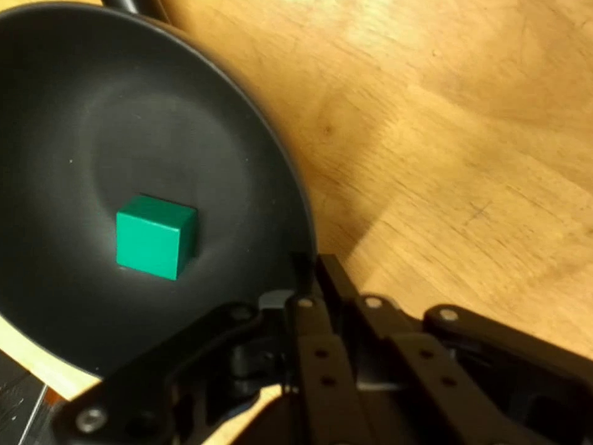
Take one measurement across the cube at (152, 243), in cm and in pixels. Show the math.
Real size ≈ 4.1 cm
Opposite edges: (145, 273), (164, 200)
Apparent size = sqrt((164 - 145)^2 + (273 - 200)^2) = 75 px
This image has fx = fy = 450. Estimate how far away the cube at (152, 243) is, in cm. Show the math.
Depth = focal length * real size / apparent size = 450 * 4.1 / 75 = 24.6 cm
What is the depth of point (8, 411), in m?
1.318
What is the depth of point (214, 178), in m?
0.235
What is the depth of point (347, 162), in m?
0.265
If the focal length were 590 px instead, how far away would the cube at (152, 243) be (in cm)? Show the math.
Depth = focal length * real size / apparent size = 590 * 4.1 / 75 = 32.3 cm
